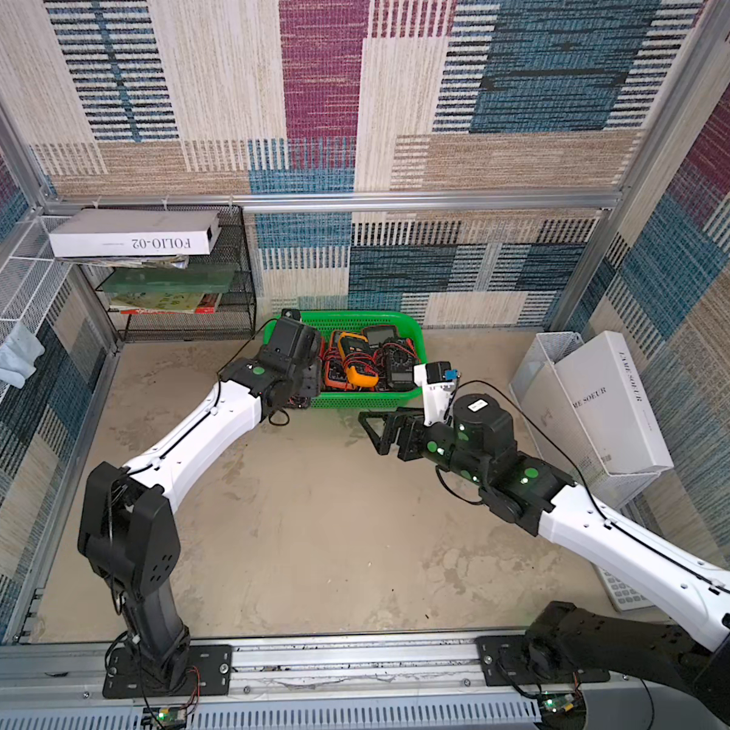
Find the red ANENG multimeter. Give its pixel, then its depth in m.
(375, 335), 1.092 m
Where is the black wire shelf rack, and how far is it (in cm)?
(239, 312), 103.0 cm
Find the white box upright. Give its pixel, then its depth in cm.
(604, 387), 85.1 cm
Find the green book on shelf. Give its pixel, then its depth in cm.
(160, 288), 94.8 cm
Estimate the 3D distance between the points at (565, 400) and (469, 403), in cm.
40.5
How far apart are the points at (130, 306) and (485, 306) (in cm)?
87.9
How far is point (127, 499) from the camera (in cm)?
51.4
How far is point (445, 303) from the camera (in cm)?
121.1
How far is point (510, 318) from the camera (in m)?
1.249
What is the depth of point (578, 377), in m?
0.925
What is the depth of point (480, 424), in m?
0.556
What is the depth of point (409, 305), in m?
1.211
